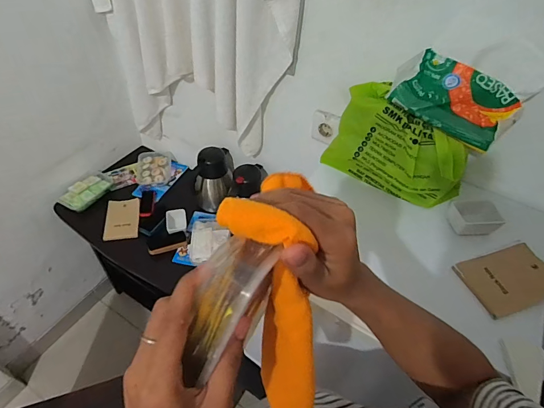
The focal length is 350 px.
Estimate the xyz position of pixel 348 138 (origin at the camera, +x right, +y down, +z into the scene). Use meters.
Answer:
(0.156, -0.134, 0.722)

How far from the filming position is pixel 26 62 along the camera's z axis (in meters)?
0.97

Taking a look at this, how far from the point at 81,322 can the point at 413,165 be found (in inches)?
59.94

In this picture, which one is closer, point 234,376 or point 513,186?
point 234,376

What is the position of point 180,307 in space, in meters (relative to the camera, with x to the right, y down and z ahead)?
(-0.060, 0.068, 0.231)

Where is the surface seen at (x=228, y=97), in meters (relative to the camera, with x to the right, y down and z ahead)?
(-0.113, -0.274, 0.906)

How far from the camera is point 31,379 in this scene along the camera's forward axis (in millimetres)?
1369

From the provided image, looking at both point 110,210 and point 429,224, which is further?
point 110,210

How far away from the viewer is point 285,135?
962 mm

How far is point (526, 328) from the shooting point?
1.817 feet

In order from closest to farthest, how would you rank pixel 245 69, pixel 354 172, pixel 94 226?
1. pixel 354 172
2. pixel 245 69
3. pixel 94 226

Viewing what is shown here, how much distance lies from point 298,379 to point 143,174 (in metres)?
1.08

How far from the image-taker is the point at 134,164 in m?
1.30

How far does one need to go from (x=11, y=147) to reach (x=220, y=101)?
65.2 centimetres

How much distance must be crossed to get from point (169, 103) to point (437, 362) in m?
1.03

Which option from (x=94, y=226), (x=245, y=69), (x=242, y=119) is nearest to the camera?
(x=245, y=69)

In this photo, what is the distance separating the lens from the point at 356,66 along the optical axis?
0.74 m

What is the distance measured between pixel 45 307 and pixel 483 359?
1.47 m

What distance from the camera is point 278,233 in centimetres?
23.9

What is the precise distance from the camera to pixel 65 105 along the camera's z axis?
43.21 inches

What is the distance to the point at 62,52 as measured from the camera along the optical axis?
1.02 meters

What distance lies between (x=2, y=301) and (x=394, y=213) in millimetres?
1274

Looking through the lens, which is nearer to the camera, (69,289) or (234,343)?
(234,343)
